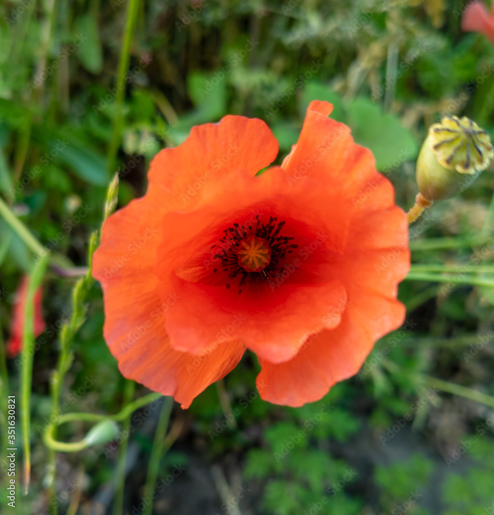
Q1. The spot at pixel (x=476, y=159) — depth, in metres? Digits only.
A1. 0.118

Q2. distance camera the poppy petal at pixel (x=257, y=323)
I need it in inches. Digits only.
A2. 4.9

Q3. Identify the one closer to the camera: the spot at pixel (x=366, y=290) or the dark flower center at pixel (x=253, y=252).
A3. spot at pixel (x=366, y=290)

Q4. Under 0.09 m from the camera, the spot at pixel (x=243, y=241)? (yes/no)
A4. No.

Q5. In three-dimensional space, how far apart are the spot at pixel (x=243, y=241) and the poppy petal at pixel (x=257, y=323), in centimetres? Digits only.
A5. 3.8

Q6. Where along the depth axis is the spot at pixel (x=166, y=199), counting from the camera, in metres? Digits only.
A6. 0.113

